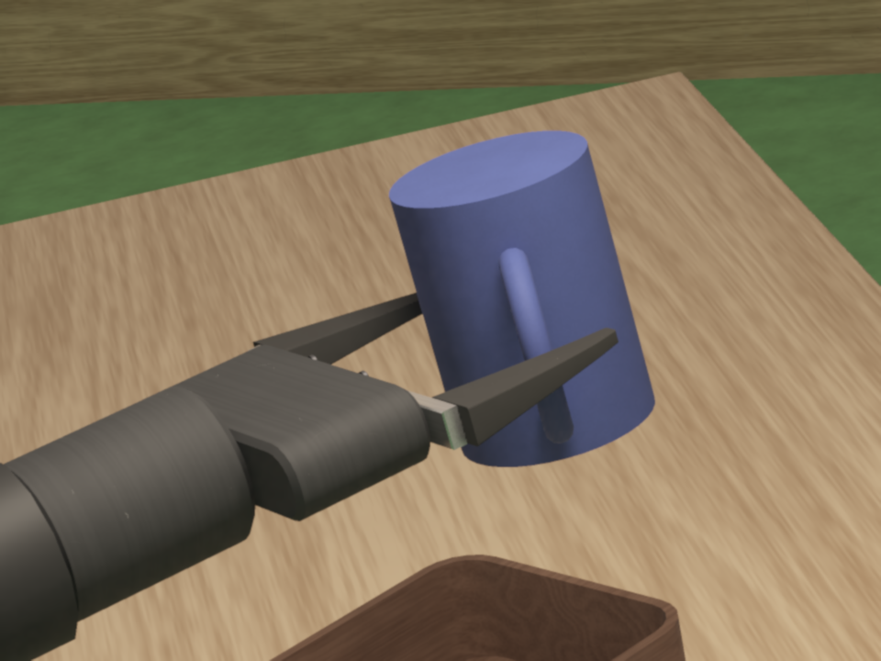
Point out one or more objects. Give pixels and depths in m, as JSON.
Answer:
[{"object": "mug", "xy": [524, 286], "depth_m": 1.121}]

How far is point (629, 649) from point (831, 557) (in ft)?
0.659

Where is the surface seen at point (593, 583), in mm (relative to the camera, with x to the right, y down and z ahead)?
(68, 113, 1525)

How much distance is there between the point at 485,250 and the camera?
114.3 centimetres

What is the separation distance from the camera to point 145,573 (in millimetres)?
1081

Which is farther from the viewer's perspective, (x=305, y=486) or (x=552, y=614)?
(x=552, y=614)

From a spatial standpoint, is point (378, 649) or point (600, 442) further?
point (378, 649)

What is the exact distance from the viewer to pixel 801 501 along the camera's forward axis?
5.549ft

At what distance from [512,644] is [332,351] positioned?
1.367ft

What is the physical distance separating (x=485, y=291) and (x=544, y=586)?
416 mm

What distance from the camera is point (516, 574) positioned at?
155.5 cm

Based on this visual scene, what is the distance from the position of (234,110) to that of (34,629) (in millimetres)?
3580

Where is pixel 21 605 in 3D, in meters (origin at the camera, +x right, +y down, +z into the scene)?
(-0.128, 0.084, 1.049)

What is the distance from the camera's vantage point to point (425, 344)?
1.979 m

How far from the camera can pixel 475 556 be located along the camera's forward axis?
1.572 meters

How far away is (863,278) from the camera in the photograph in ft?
6.408

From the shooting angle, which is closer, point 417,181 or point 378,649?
point 417,181

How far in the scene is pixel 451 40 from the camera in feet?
14.758
